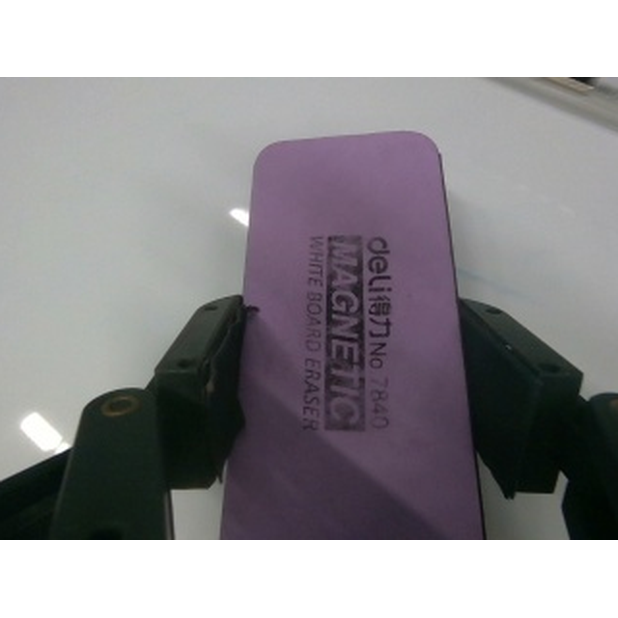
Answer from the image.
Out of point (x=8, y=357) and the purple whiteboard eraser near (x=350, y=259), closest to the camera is the purple whiteboard eraser near (x=350, y=259).
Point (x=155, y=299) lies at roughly 5.3 in from the camera.
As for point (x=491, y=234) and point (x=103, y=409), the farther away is point (x=491, y=234).
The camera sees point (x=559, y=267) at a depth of 5.2 in.
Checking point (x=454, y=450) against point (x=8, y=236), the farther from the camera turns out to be point (x=8, y=236).
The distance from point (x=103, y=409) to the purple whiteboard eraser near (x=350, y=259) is 2.1 in.
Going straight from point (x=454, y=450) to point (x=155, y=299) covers 4.0 in.
